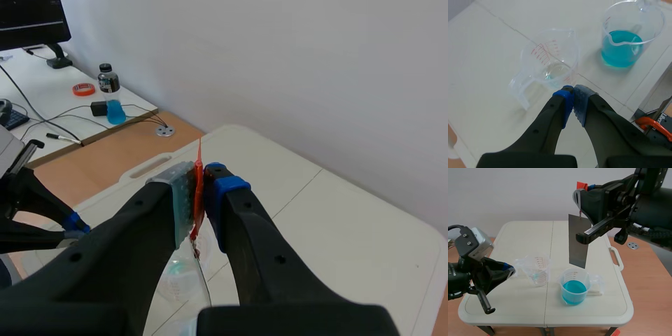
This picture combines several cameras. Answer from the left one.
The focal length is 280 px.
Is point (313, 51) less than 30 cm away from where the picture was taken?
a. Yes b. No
b.
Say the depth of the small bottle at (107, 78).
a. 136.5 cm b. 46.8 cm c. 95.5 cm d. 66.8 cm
c.
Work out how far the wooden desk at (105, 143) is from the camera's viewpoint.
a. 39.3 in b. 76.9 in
a.
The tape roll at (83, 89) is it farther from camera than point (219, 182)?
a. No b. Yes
b.
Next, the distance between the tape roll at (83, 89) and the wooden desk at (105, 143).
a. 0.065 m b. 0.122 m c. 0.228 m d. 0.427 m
d.
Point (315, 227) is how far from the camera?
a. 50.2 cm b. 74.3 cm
a.
